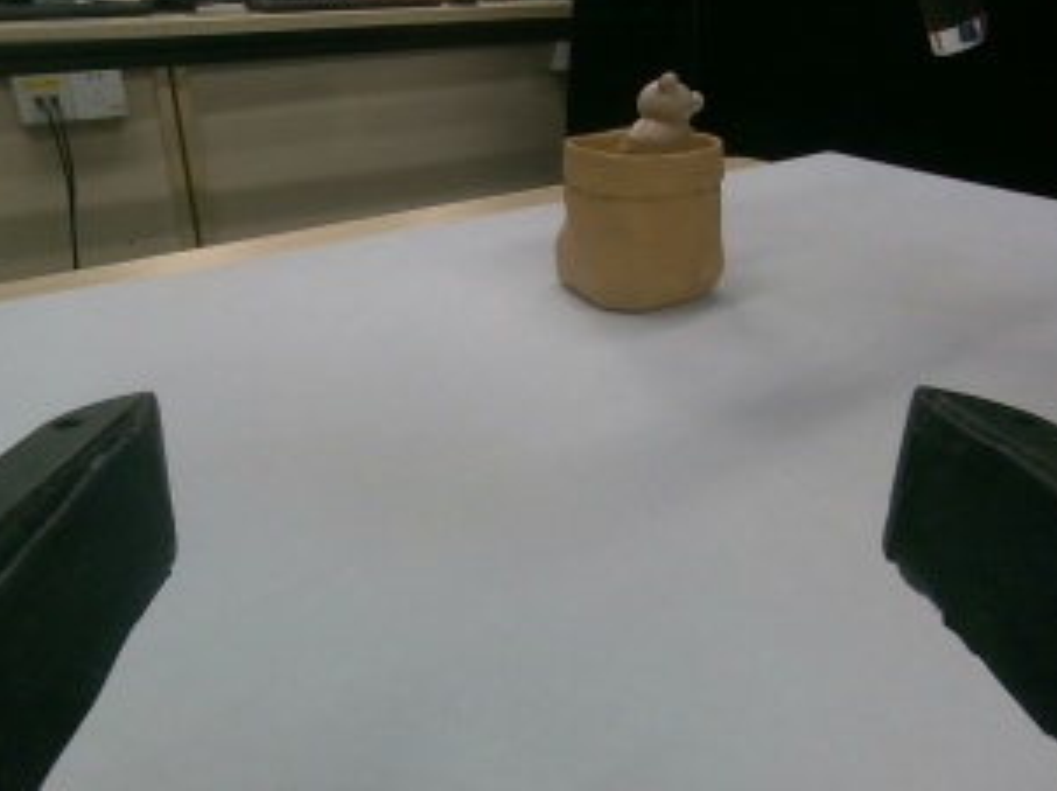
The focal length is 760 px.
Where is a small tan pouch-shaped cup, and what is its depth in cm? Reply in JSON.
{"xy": [645, 218], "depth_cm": 35.6}
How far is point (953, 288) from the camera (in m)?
0.40
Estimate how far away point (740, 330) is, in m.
0.36
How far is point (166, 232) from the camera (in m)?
1.49
